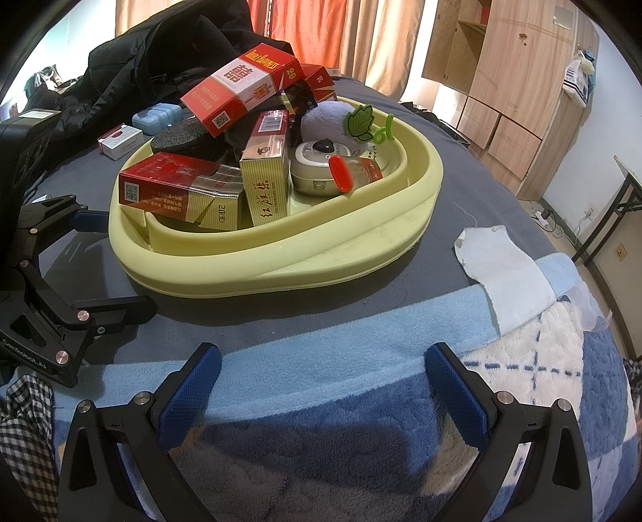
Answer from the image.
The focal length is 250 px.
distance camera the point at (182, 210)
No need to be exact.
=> 124 millimeters
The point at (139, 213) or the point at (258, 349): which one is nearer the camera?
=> the point at (258, 349)
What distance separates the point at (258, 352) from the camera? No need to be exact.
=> 105 millimeters
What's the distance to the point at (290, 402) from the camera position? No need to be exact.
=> 89 millimeters
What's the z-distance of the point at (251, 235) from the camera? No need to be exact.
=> 116 millimeters
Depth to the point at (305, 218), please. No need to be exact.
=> 120 millimeters
